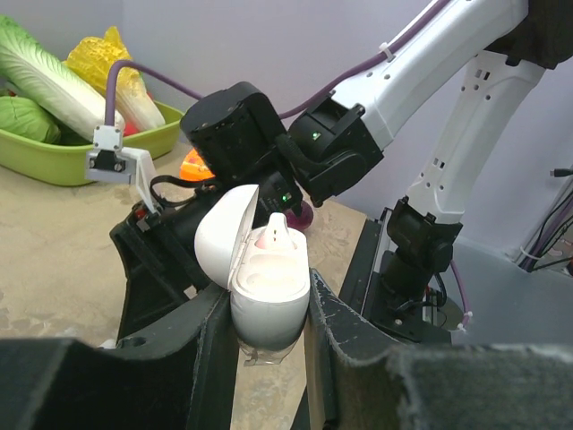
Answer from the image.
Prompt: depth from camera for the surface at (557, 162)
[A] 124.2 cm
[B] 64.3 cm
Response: B

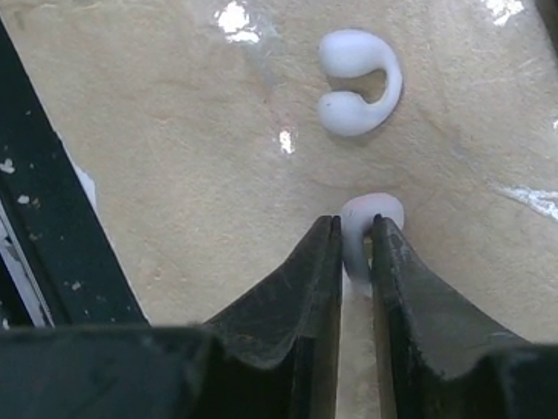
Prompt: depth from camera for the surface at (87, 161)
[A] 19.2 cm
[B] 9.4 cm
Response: A

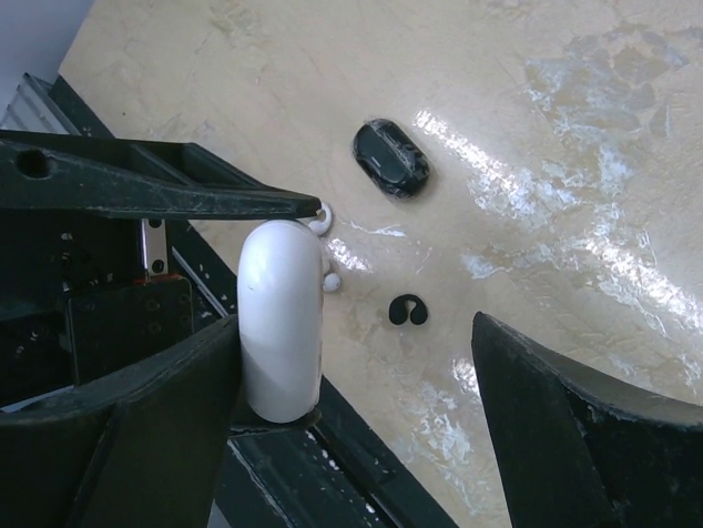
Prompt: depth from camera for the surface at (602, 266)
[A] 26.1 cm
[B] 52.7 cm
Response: A

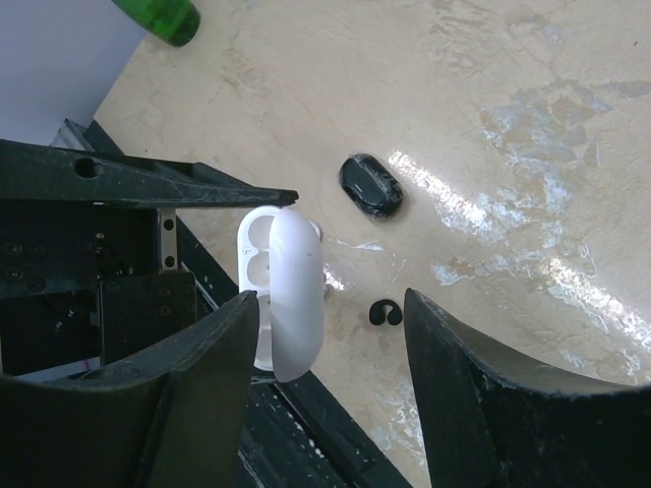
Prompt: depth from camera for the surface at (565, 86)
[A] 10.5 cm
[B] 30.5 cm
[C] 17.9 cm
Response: B

